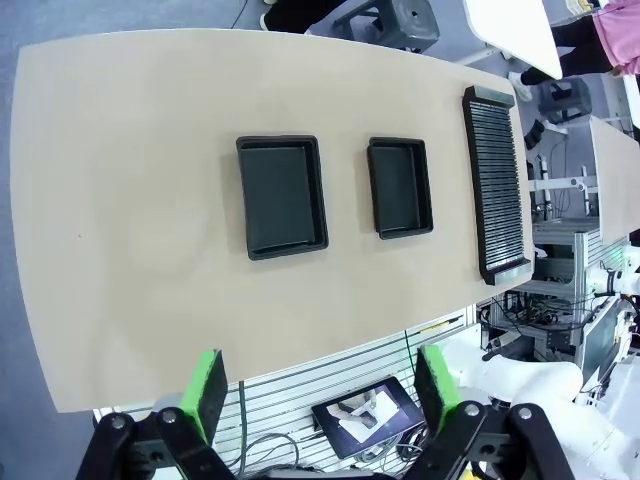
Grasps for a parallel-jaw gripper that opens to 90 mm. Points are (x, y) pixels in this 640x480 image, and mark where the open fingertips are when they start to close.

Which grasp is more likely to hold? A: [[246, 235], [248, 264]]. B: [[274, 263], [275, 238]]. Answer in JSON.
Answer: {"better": "B", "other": "finger_hits_object"}

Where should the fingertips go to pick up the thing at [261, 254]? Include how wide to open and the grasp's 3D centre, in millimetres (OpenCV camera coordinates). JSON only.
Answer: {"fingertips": [[293, 237], [302, 256]], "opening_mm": 37, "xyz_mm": [-37, 4, 600]}

